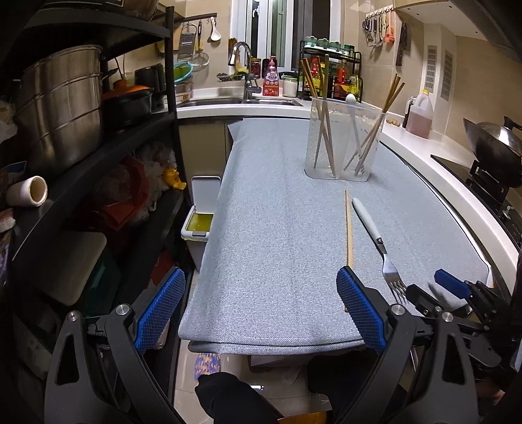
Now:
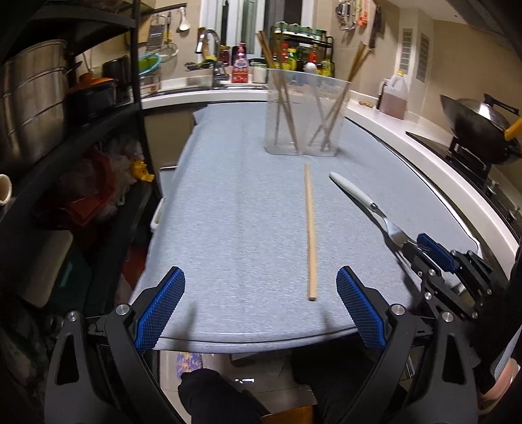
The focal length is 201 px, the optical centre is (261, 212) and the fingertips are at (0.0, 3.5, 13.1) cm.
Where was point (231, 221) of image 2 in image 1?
[283, 243]
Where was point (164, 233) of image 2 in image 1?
[220, 250]
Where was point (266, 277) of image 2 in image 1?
[314, 293]
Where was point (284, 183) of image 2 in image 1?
[324, 208]
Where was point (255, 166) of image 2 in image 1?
[298, 190]
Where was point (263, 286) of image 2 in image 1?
[312, 300]
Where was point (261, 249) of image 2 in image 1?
[309, 269]
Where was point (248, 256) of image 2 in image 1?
[300, 275]
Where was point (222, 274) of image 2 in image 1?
[279, 290]
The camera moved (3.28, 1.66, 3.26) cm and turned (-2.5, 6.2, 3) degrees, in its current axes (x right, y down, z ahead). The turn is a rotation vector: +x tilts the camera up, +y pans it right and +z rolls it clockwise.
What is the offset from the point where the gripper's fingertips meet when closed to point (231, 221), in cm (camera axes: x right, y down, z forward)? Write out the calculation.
Match in image 1: (283, 243)
Lens distortion: small
With the camera's turn undone = (283, 243) rotated by (2.5, -6.2, -3) degrees = (262, 233)
Shift in x = 262 − 231 = 31 px
Pixels from centre = 262 − 261 = 1 px
Depth = (focal length × move right − pixels from centre × move ahead) / shift = (201 × 3.28 − 1 × 3.26) / 31 = (659.28 − 3.26) / 31 = 656.02 / 31 = 21.2 cm
Right of the camera = (x − centre x) × depth / focal length = (231 − 261) × 21.2 / 201 = -3.2 cm
Down from the camera = (y − centre y) × depth / focal length = (221 − 212) × 21.2 / 201 = 0.9 cm
Offset = (right, down, depth) − fingertips = (-3.2, 0.9, 21.2) − (0.0, 3.5, 13.1) = (-3.2, -2.6, 8.1) cm
Between the fingers? no
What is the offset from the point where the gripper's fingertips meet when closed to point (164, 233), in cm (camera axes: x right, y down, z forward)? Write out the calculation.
Match in image 1: (220, 250)
Lens distortion: too large to triangulate
Depth ≈ 19.4 cm
Right of the camera ≈ -10.3 cm
Down from the camera ≈ 2.2 cm
Offset = (right, down, depth) − fingertips = (-10.3, 2.2, 19.4) − (0.0, 3.5, 13.1) = (-10.3, -1.3, 6.3) cm
Between the fingers? no
